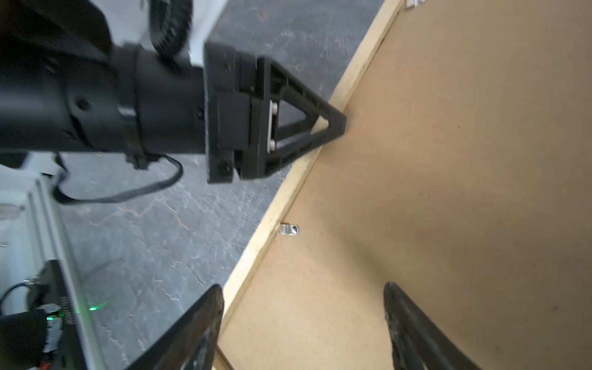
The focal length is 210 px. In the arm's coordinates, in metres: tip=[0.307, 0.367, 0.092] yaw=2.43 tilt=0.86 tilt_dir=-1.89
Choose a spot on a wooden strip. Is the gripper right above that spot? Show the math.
Wooden strip: at (249, 262)
Going straight down, the gripper lands at: (340, 277)
Error right in the image ~ -0.082 m
Error up in the image ~ 0.009 m
Image right, in the arm's axes = (cos(yaw), sin(yaw)) = (cos(2.43), sin(2.43)) = (-0.757, 0.653)
Image up, in the arm's axes = (-sin(yaw), cos(yaw)) = (-0.653, -0.757)
Move = error right * image right + error up * image up = -0.082 * (-0.757, 0.653) + 0.009 * (-0.653, -0.757) = (0.056, -0.060) m
Target = tip + move = (0.307, 0.367) + (0.056, -0.060) = (0.363, 0.307) m
Distance to move = sqrt(0.056**2 + (-0.060)**2) = 0.082 m
Lined up (within 0.02 m)? 0.082 >= 0.02, so no
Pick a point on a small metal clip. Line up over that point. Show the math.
Small metal clip: at (288, 229)
Going straight down, the gripper lands at: (340, 277)
Error right in the image ~ -0.043 m
Error up in the image ~ 0.035 m
Image right, in the arm's axes = (cos(yaw), sin(yaw)) = (cos(2.43), sin(2.43)) = (-0.757, 0.653)
Image up, in the arm's axes = (-sin(yaw), cos(yaw)) = (-0.653, -0.757)
Move = error right * image right + error up * image up = -0.043 * (-0.757, 0.653) + 0.035 * (-0.653, -0.757) = (0.010, -0.055) m
Target = tip + move = (0.307, 0.367) + (0.010, -0.055) = (0.317, 0.312) m
Distance to move = sqrt(0.010**2 + (-0.055)**2) = 0.056 m
Lined up before the move (within 0.02 m)? 0.056 >= 0.02, so no
